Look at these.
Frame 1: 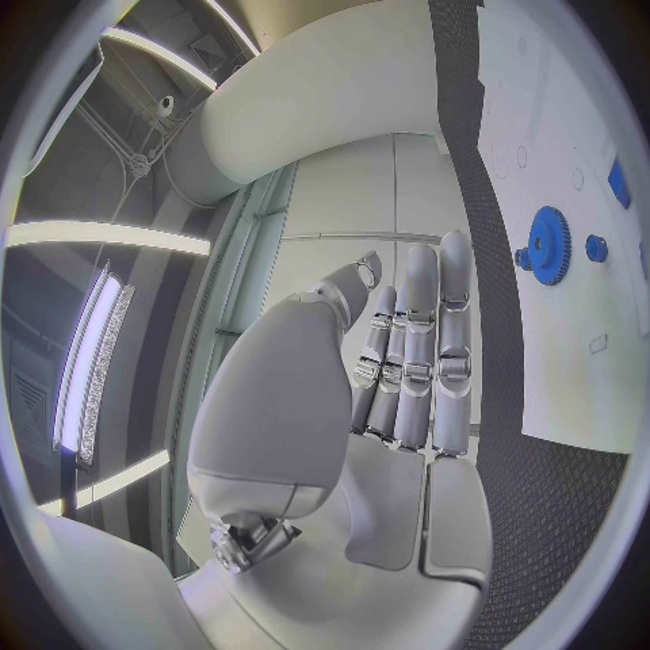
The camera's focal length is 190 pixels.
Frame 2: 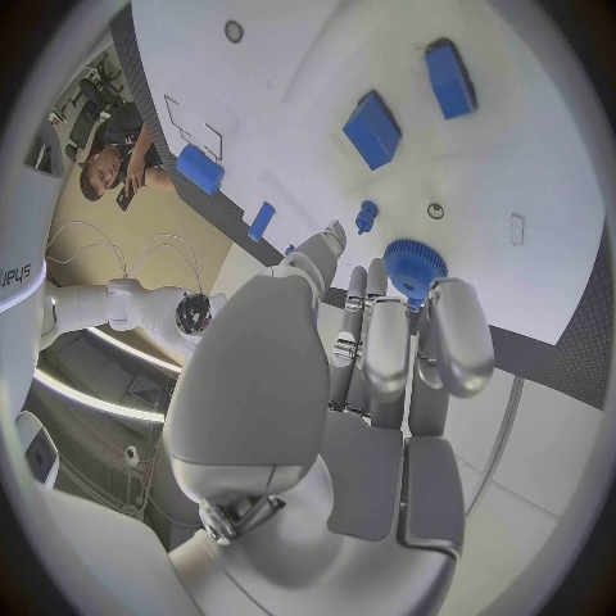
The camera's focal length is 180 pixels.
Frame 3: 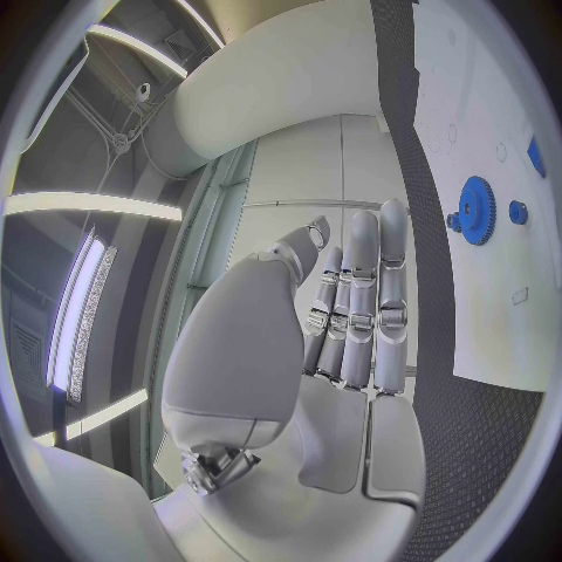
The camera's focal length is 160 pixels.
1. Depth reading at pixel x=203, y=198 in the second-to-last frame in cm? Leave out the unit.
37.1
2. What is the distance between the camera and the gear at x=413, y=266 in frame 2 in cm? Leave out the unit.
13.5
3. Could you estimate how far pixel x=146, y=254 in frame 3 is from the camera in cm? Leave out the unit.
143.7
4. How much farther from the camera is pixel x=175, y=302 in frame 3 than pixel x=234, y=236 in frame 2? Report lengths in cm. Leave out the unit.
95.9
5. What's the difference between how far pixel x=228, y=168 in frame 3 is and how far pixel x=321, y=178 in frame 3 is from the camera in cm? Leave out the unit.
78.3
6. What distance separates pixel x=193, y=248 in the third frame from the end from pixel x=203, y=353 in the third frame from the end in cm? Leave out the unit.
83.0
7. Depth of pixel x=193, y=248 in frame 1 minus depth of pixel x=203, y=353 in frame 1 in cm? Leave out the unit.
-45.9
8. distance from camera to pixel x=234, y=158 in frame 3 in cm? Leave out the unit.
194.5
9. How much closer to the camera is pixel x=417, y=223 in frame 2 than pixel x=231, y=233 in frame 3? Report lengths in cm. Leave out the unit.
148.2
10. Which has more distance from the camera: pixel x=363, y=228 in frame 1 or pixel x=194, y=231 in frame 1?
pixel x=194, y=231 in frame 1
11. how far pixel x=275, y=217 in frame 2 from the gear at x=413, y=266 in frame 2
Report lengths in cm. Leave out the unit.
17.2
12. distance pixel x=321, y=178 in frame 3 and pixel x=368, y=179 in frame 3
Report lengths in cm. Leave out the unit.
36.8
